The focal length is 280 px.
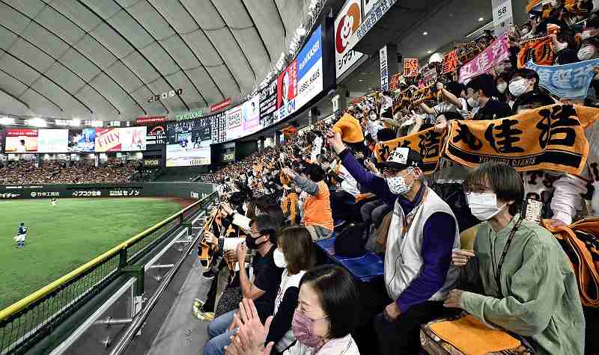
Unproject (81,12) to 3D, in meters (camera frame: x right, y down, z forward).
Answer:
(-20.36, -15.44, 25.98)

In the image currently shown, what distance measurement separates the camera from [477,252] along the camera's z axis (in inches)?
64.6

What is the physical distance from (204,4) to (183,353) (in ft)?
85.8

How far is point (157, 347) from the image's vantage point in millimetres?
3104

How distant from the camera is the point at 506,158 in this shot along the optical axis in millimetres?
2301

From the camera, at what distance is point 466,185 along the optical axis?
5.46 ft

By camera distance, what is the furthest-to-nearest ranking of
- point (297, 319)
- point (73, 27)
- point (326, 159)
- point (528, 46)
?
point (73, 27) → point (326, 159) → point (528, 46) → point (297, 319)

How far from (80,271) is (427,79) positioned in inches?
321

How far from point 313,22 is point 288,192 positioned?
12917mm

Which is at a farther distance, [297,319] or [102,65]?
[102,65]

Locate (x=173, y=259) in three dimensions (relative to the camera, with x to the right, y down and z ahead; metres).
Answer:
(-2.38, 1.55, 5.25)

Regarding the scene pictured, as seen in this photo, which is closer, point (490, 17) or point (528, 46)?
point (528, 46)

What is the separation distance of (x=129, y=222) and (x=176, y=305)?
36.9 ft

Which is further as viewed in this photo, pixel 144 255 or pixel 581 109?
pixel 144 255

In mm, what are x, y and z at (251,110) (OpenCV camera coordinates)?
(-4917, -6861, 28359)

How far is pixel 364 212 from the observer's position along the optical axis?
3705 mm

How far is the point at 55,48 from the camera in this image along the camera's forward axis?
30.6 m

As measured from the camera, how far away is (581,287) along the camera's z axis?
1.39 m

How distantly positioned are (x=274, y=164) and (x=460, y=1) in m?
7.39

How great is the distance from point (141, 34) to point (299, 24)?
18.6 metres

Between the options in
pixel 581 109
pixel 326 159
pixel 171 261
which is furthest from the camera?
pixel 326 159

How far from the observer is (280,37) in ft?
73.1

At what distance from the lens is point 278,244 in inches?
83.1
